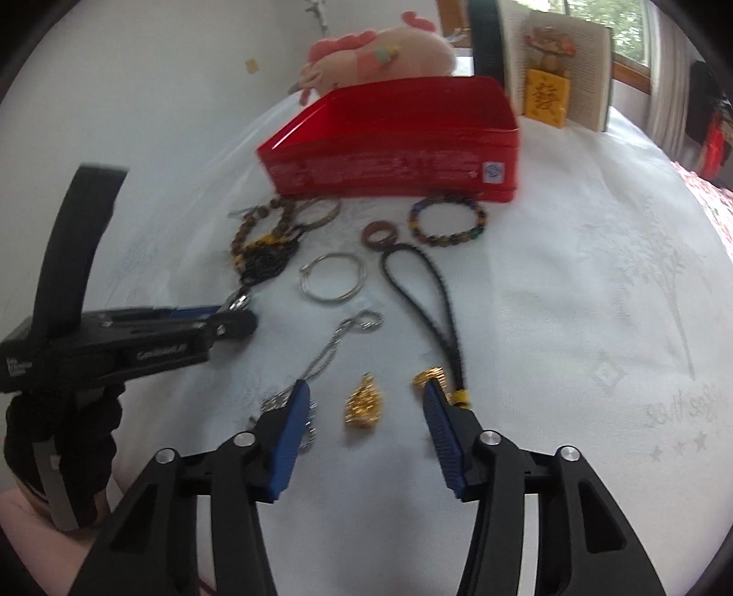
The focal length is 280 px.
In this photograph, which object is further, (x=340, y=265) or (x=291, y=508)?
(x=340, y=265)

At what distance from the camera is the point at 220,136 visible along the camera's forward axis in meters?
0.998

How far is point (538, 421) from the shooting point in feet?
0.382

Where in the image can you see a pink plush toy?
(380, 55)

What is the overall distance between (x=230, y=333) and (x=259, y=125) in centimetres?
64.1

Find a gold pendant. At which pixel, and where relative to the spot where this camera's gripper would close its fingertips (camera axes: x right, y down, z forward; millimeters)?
(364, 404), offset (-2, 11, 13)

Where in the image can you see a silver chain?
[321, 358]

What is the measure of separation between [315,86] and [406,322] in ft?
1.536

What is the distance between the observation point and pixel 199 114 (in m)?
0.852

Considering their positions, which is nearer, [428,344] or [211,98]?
[428,344]

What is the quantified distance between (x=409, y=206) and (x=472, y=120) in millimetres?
226

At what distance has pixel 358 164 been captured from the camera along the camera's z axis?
0.719ft

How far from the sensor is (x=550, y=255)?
0.547ft

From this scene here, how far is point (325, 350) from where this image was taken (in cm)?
17.1

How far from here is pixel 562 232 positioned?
0.174m

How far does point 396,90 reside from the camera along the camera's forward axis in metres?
0.314

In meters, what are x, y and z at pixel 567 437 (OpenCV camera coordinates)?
(0.103, 0.064, 0.107)

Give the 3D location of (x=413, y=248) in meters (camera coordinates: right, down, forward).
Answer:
(0.034, -0.046, 0.196)

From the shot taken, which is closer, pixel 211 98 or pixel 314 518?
pixel 314 518

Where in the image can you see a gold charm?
(431, 374)

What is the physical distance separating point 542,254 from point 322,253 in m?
0.168
